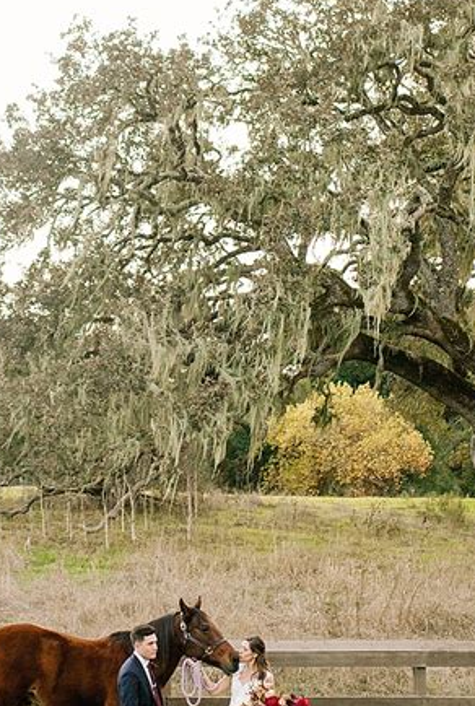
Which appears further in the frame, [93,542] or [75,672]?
[93,542]

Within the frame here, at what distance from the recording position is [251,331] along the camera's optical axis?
30.0 feet

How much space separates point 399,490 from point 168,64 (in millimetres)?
12741

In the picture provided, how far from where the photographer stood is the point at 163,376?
8.87 m

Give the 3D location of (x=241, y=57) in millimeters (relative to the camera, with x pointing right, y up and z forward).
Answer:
(35, 2623, 9969)

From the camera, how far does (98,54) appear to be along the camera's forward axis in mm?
9852

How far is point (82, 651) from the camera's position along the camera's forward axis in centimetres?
689

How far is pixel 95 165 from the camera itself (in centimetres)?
957

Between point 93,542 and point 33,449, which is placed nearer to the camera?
point 33,449

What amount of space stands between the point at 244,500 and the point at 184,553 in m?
3.93

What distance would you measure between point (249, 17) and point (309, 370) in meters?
3.17

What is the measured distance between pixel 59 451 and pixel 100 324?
1154 millimetres

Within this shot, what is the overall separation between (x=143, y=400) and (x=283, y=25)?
3507 millimetres

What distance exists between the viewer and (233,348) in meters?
9.33

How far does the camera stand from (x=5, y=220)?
10.4 metres

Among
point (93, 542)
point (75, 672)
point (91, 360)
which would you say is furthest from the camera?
point (93, 542)

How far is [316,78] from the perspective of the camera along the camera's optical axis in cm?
957

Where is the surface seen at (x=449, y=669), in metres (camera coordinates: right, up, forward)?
(1.68, -2.51, 8.96)

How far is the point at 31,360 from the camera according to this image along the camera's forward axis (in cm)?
977

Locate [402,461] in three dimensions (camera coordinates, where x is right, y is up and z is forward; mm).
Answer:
(2885, -1889, 19689)

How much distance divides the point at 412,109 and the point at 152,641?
5.70m

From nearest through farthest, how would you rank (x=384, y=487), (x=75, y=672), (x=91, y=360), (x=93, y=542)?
(x=75, y=672), (x=91, y=360), (x=93, y=542), (x=384, y=487)

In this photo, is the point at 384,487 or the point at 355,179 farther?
the point at 384,487
